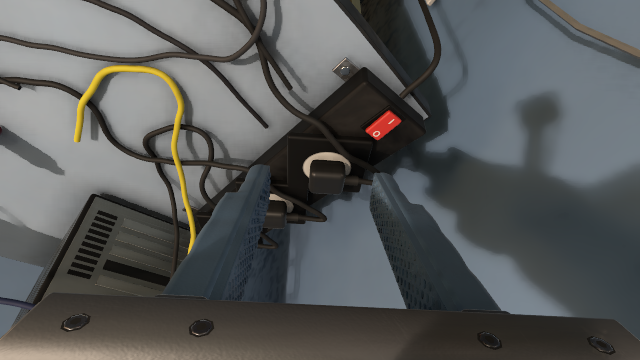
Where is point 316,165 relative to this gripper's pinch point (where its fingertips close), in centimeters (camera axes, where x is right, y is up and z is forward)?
(-0.4, 1.9, 13.4)

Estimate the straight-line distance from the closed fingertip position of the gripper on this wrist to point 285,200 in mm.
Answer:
209

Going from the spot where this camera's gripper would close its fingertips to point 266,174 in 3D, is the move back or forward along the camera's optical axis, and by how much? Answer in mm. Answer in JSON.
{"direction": "back", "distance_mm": 21}

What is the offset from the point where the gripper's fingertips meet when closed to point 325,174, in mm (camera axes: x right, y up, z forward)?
(5, 10, 129)

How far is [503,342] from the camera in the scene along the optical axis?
7.1 cm

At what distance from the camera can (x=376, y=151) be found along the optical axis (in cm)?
35.6

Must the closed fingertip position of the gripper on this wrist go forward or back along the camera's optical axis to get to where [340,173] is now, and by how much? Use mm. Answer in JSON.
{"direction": "forward", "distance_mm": 131}

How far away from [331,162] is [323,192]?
33 mm

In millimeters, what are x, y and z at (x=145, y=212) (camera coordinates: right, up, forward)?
(-258, -48, 508)

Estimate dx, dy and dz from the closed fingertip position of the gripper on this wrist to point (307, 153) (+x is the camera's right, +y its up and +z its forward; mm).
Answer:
(-13, 31, 138)

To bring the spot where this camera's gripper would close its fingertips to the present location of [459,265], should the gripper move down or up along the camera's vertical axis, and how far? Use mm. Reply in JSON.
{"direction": "down", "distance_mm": 24}

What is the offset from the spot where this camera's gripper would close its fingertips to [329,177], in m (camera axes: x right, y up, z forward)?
(0.009, 0.007, 0.130)

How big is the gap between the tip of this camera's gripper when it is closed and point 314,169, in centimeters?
13.2

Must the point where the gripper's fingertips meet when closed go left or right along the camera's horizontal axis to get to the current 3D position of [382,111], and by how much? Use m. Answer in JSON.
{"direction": "right", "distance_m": 0.056}

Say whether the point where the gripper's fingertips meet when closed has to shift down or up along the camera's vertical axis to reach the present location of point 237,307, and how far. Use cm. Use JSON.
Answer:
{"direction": "down", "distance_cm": 2.3}

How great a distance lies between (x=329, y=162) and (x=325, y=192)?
33 mm

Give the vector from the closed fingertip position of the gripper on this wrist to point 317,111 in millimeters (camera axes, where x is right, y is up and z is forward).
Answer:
(-3, 71, 127)

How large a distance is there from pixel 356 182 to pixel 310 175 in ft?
0.16

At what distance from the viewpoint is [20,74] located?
1.059 ft

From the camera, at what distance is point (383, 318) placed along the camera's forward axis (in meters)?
0.07
